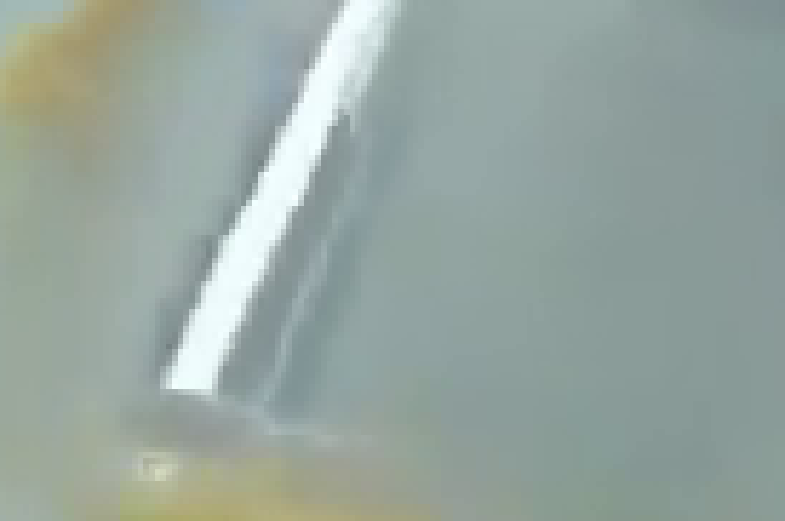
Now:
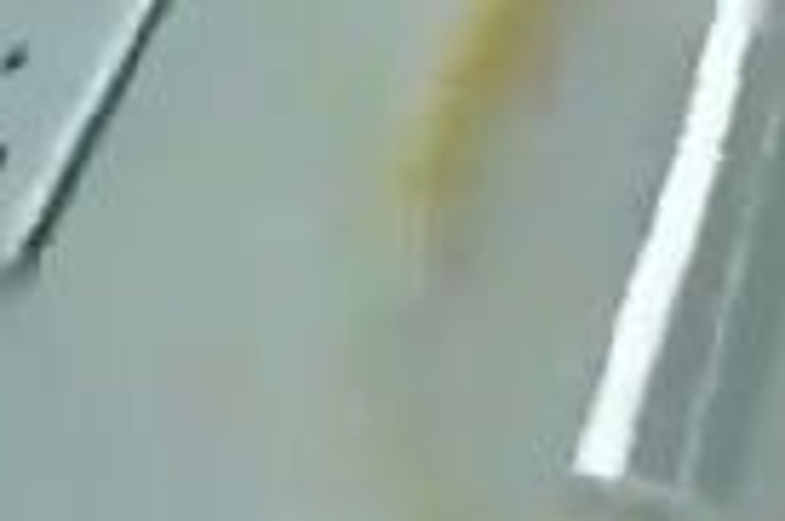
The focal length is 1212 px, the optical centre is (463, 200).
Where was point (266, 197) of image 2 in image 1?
out of view
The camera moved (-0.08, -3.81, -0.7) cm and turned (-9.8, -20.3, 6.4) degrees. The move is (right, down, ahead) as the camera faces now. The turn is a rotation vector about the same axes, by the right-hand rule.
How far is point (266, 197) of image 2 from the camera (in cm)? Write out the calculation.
In image 1: out of view, so can't triangulate
Depth ≈ 28.0 cm
